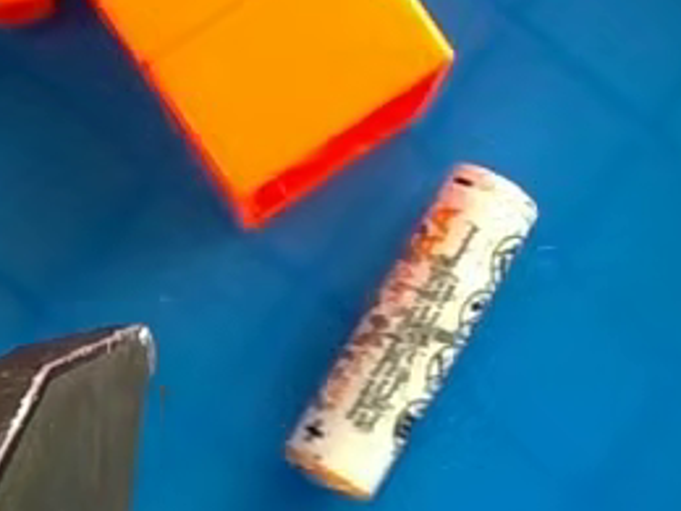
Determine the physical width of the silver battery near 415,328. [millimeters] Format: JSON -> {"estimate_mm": 14}
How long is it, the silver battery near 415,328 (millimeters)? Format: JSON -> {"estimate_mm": 49}
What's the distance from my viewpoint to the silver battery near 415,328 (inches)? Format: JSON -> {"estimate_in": 5.5}
